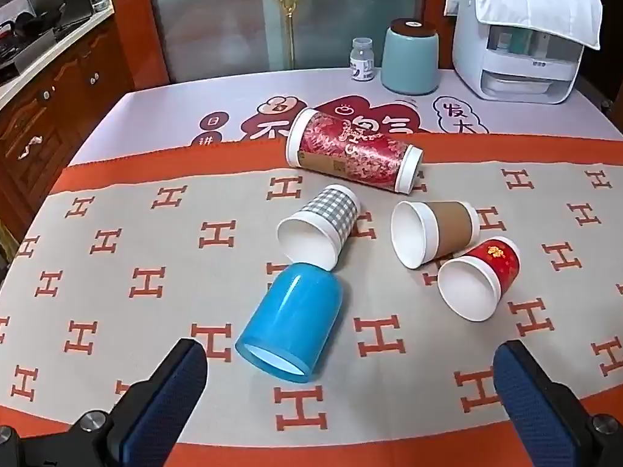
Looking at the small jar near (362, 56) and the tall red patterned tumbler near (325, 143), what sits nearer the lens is the tall red patterned tumbler.
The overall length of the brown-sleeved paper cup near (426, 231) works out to 10 centimetres.
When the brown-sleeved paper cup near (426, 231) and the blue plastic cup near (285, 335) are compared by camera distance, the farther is the brown-sleeved paper cup.
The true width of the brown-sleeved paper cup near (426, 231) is 6 centimetres.
